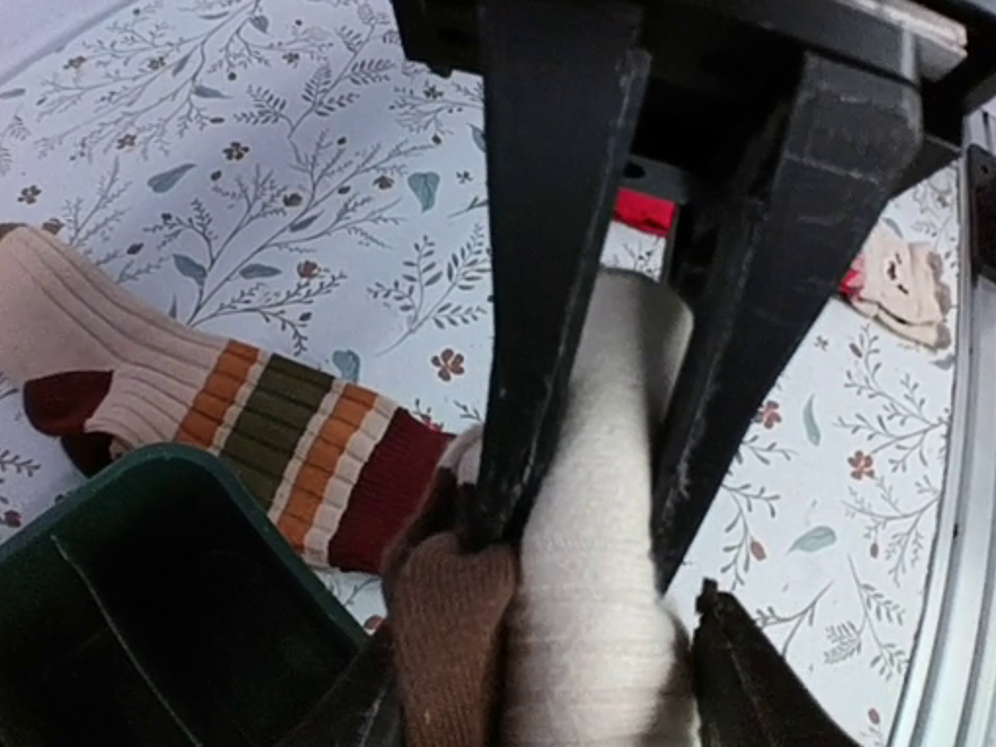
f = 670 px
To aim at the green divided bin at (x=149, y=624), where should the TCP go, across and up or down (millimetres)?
Needs 161 millimetres left and 117 millimetres down to point at the green divided bin.
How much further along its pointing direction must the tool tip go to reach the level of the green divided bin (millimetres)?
About 61 millimetres along the axis.
